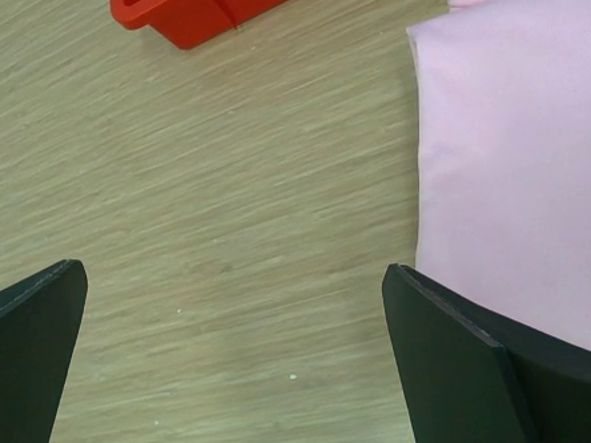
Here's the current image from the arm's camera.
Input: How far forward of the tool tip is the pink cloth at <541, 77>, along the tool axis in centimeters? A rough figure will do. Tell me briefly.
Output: About 12cm.
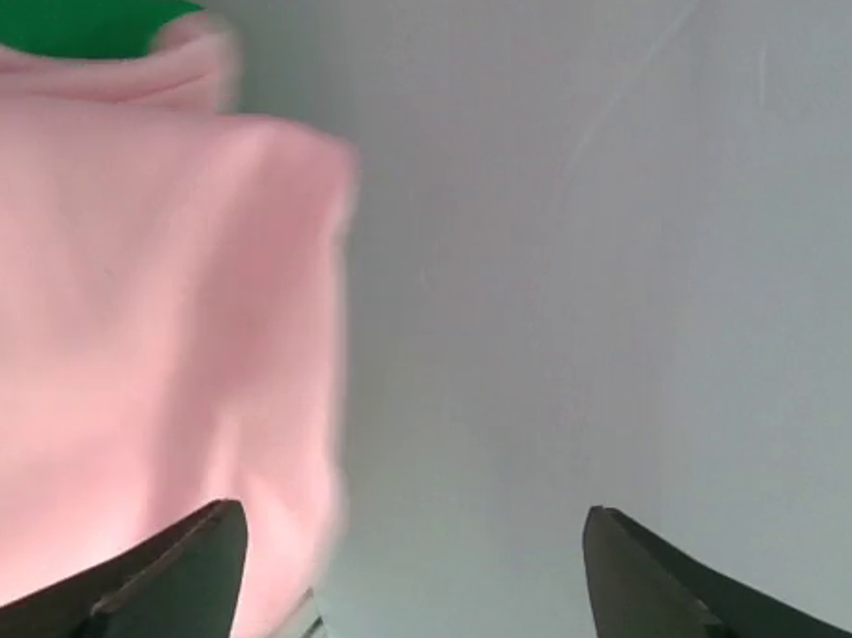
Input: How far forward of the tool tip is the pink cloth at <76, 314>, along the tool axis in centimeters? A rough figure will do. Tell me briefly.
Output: About 8cm.
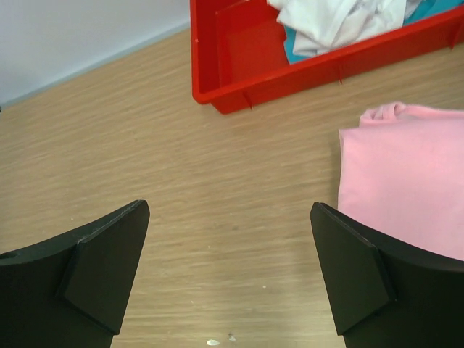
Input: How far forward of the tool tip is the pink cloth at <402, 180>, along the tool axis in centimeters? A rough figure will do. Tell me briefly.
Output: About 10cm.
